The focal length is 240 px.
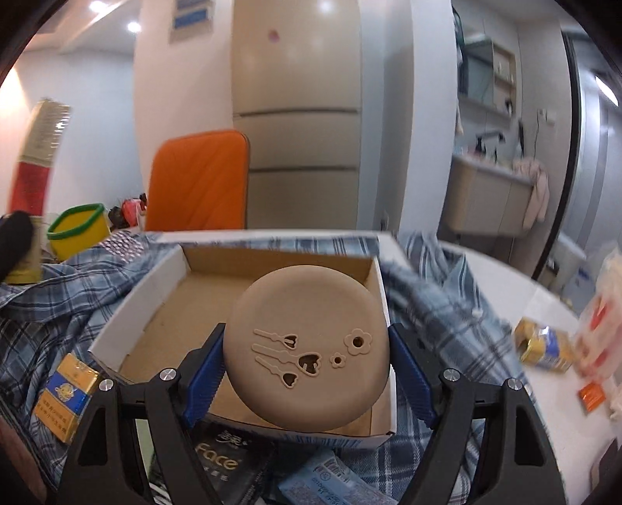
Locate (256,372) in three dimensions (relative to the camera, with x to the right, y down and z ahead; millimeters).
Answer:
(-22, 44, 86)

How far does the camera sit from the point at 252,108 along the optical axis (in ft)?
2.562

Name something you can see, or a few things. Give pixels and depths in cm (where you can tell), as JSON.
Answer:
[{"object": "box", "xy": [136, 307], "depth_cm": 19.6}, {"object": "white table", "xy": [517, 295]}, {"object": "blue plaid cloth", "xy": [435, 295], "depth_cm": 21.6}, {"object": "blue-gold pack", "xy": [66, 396]}, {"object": "black packet", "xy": [222, 458]}, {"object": "beige round soft disc", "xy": [307, 346], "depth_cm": 9.3}]

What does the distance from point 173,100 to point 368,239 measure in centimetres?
158.4

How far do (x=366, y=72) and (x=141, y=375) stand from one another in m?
1.635

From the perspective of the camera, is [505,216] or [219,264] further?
[505,216]

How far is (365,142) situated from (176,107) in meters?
1.257

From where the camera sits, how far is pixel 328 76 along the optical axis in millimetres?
714

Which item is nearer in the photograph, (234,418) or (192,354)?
(192,354)

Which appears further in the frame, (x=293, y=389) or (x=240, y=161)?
(x=240, y=161)

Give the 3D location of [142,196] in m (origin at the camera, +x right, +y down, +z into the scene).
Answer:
(-2.058, -0.802, 2.317)

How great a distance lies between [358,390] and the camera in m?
0.085

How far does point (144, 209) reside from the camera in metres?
2.160

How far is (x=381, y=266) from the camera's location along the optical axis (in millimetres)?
270

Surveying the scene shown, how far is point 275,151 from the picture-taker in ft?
2.913

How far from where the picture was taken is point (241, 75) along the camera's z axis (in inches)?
27.53

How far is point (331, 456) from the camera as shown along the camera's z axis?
4.30 inches

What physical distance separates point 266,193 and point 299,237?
2.234 ft
